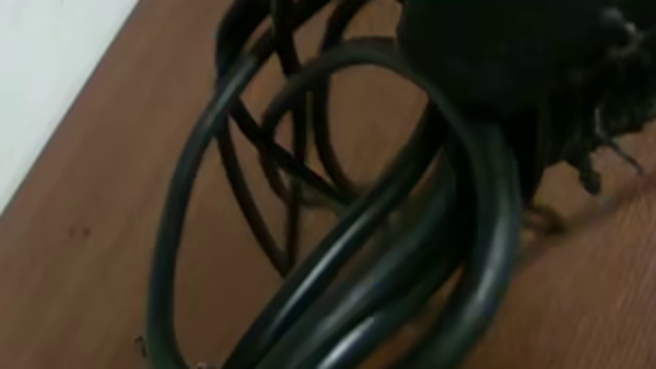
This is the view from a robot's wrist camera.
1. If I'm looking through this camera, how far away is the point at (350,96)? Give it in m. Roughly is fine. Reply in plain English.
About 0.39 metres.
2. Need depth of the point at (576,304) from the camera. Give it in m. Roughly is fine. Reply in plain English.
0.30 metres from the camera.
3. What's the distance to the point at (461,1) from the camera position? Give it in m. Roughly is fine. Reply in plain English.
I'd say 0.07 metres.
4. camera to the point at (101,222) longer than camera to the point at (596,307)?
Yep.
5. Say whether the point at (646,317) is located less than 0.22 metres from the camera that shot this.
Nope.
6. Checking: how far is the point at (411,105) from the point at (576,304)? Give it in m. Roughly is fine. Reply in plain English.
That's roughly 0.13 metres.
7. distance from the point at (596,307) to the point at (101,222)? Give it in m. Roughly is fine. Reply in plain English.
About 0.27 metres, straight-line.
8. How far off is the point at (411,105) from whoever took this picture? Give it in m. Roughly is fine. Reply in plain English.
Approximately 0.37 metres.
